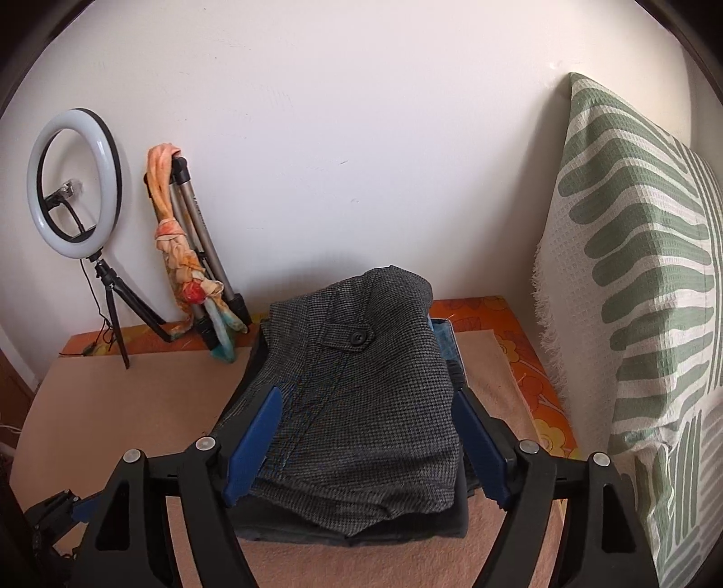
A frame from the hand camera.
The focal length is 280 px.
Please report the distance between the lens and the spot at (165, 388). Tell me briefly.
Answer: Roughly 34.5 cm.
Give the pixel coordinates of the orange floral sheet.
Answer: (497, 326)
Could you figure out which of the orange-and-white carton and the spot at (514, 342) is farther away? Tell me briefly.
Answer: I can't answer that: there isn't an orange-and-white carton in the photo.
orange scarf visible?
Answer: Yes
